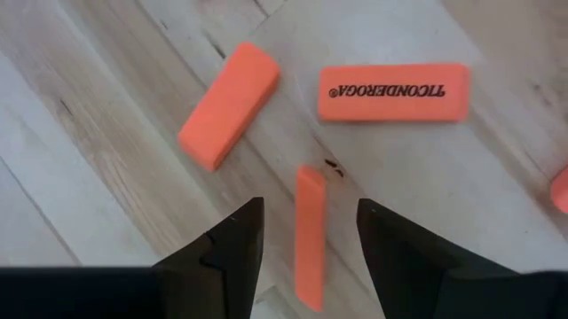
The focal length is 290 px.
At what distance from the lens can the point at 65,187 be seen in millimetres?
158

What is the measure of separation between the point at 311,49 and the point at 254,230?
0.08 meters

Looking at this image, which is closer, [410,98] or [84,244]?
[410,98]

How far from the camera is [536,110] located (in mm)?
112

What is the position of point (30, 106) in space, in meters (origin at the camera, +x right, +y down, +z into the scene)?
(-0.138, -0.029, 0.156)

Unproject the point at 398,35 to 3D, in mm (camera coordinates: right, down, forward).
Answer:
(47, -52, 118)

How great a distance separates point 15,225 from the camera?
16.7 cm

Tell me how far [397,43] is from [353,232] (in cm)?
8.3

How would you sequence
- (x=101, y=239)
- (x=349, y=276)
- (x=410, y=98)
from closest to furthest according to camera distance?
(x=410, y=98)
(x=349, y=276)
(x=101, y=239)

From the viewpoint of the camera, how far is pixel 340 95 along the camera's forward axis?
11.5 cm

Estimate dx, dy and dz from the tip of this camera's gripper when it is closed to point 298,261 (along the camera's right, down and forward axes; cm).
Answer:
(-0.4, 2.6, 1.8)

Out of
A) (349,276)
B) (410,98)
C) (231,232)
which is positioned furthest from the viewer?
(349,276)

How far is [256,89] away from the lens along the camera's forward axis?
12.2cm

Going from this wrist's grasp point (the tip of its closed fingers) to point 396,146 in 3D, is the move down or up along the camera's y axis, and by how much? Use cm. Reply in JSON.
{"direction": "up", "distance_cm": 2.4}

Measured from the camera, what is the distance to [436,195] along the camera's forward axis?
0.401 feet

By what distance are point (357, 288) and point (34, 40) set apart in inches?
8.14

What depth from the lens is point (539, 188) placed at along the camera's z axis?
11.5 cm

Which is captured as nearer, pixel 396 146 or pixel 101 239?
pixel 396 146

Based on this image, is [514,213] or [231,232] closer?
[231,232]

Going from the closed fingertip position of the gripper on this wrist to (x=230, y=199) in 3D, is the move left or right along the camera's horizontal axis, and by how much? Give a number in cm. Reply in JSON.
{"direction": "left", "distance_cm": 3.7}

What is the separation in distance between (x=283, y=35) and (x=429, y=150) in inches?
3.15

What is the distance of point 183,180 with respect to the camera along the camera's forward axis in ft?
0.47

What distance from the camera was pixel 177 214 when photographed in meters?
0.15

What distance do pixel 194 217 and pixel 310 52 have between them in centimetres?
9.6

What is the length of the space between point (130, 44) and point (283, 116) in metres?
0.08

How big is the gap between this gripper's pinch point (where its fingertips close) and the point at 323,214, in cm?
1.7

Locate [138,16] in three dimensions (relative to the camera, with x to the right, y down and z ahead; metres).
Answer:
(-0.070, -0.070, 0.138)
